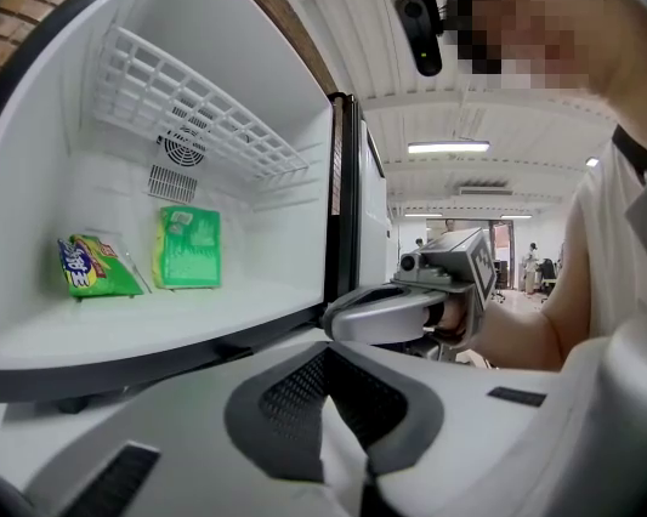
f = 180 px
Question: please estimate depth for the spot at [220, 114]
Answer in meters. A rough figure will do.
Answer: 0.18 meters

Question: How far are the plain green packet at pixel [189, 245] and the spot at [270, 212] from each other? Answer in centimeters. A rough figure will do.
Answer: 17 centimeters

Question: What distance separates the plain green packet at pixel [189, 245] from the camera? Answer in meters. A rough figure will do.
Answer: 0.26 meters

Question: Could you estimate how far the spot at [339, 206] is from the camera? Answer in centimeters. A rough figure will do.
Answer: 32 centimeters

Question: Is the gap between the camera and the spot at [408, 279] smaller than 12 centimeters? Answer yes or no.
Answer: no

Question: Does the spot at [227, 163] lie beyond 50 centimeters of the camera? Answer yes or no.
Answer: no

